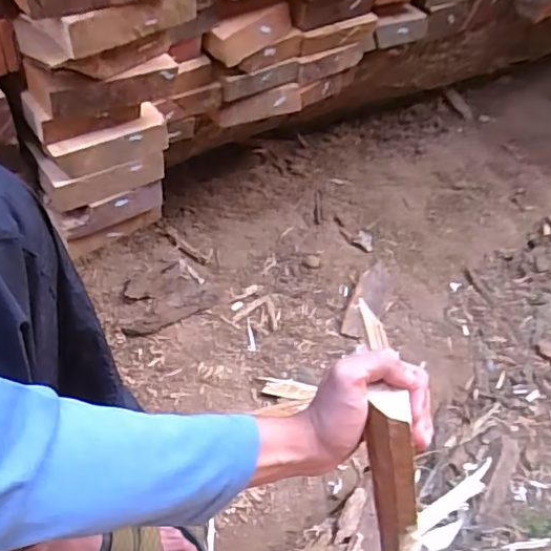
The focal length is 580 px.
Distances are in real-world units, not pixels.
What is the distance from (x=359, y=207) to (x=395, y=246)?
0.094 meters

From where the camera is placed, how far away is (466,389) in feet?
3.125

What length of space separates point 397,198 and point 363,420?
78.5cm

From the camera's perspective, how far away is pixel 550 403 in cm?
98.0

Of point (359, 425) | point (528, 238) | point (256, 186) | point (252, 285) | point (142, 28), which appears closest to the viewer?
point (359, 425)

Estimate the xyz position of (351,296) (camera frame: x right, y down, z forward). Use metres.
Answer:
(0.117, 0.039, 0.981)

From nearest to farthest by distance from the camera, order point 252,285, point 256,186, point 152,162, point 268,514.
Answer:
point 152,162, point 268,514, point 252,285, point 256,186

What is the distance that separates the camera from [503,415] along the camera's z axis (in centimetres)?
94.6

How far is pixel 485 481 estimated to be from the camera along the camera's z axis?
83.8 cm

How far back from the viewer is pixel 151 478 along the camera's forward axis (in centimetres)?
35.9

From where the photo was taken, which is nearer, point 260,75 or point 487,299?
point 260,75

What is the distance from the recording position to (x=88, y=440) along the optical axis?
343mm

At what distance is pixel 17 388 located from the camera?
31.5 centimetres

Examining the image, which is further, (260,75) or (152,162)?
(260,75)

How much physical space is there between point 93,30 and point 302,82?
16.59 inches

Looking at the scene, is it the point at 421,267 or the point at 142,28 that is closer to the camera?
the point at 142,28

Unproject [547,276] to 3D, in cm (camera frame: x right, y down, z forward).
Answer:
(48.9, 1.3, 117.4)

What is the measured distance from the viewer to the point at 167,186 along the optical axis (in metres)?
1.016

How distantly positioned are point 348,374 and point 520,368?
0.681m

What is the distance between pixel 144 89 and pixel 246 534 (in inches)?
20.43

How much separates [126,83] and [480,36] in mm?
845

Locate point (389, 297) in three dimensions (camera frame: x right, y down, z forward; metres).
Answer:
(0.180, 0.042, 0.994)

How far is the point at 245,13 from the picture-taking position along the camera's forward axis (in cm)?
76.6
